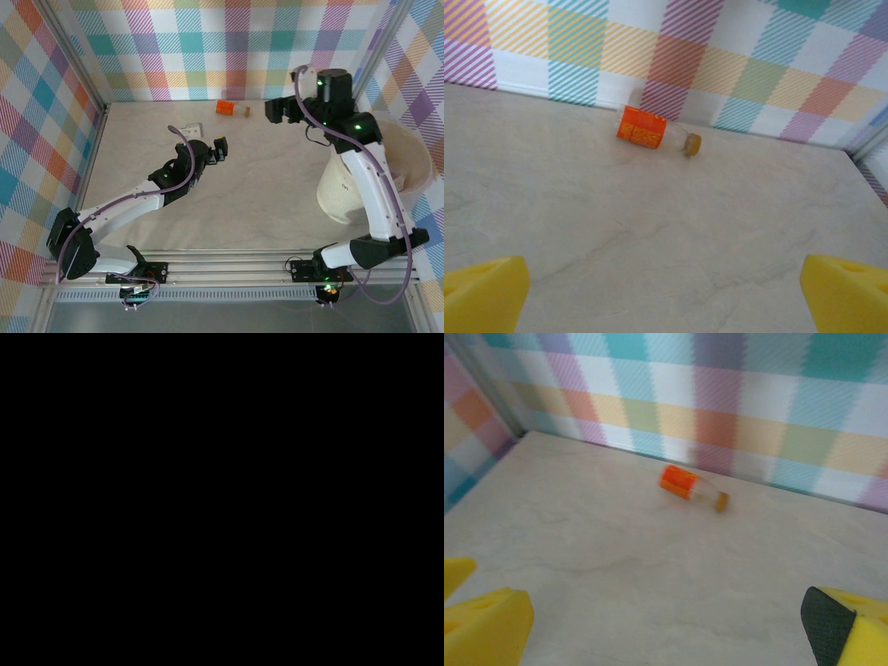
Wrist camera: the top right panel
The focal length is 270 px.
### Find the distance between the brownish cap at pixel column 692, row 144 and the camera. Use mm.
about 493 mm

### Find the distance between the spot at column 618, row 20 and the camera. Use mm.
about 432 mm

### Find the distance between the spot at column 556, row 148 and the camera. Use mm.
about 441 mm

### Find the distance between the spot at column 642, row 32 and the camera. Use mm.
about 450 mm

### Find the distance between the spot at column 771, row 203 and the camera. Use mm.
about 499 mm

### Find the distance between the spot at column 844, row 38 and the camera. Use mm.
about 494 mm

